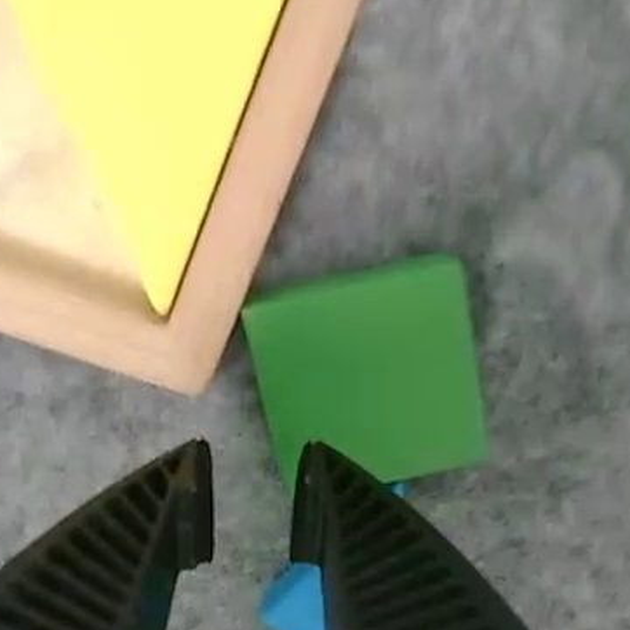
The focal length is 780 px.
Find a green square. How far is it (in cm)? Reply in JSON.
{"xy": [366, 369], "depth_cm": 12.7}
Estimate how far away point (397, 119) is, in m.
0.127
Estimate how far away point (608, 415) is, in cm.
14.0
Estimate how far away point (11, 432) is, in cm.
13.6
